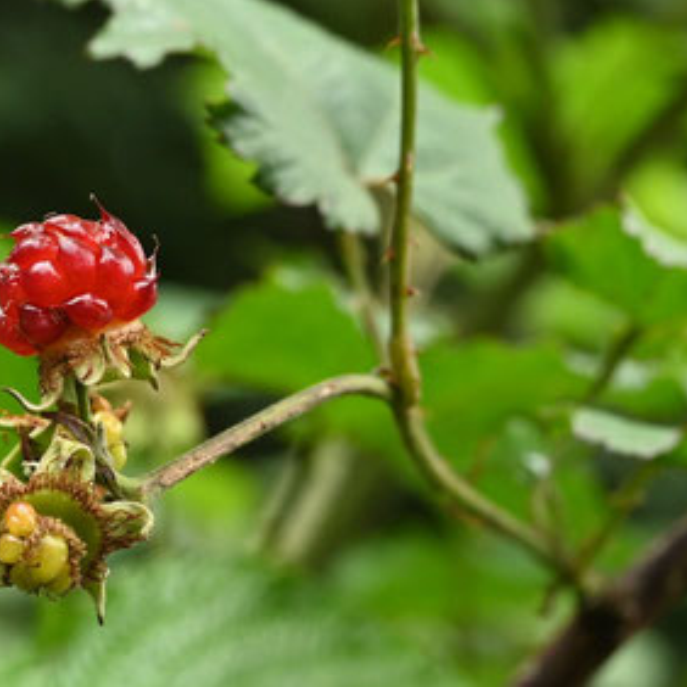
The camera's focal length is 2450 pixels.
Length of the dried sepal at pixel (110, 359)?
About 13 mm

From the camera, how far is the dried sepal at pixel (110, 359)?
About 188 mm

